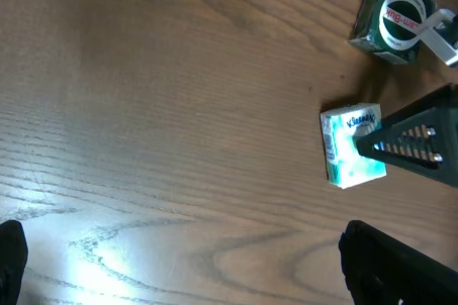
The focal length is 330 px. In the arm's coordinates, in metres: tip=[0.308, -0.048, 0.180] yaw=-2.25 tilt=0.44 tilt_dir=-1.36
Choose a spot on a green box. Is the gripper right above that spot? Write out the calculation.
Green box: at (396, 8)
Spot straight below the gripper: (114, 138)
Error right in the image ≈ 0.260 m
Error up in the image ≈ 0.121 m
Image right, in the arm's axes = (cos(yaw), sin(yaw)) = (cos(-2.25), sin(-2.25)) = (-0.628, -0.778)
Image up, in the arm's axes = (-sin(yaw), cos(yaw)) = (0.778, -0.628)
Move = error right × image right + error up × image up = 0.260 × (-0.628, -0.778) + 0.121 × (0.778, -0.628) = (-0.069, -0.278) m
Target = tip + move = (0.308, -0.048) + (-0.069, -0.278) = (0.239, -0.326) m
Length of the move = √((-0.069)² + (-0.278)²) = 0.286 m
Lined up (within 0.02 m)? 0.286 ≥ 0.02, so no
